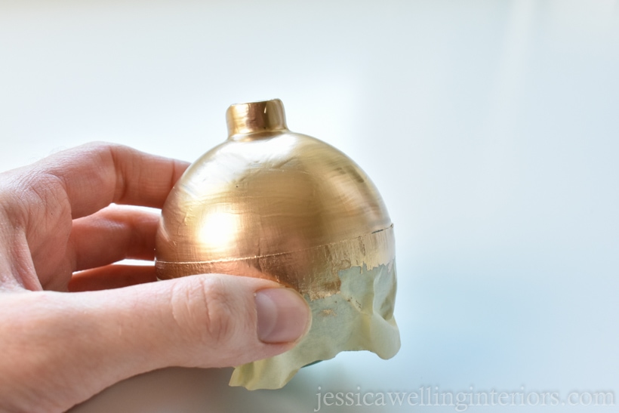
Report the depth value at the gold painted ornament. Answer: 22.4cm
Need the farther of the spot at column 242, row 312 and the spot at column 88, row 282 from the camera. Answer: the spot at column 88, row 282
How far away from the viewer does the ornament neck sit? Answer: 25.5cm
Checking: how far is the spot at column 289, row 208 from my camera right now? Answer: 22.6cm
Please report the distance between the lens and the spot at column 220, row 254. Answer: 22.7cm
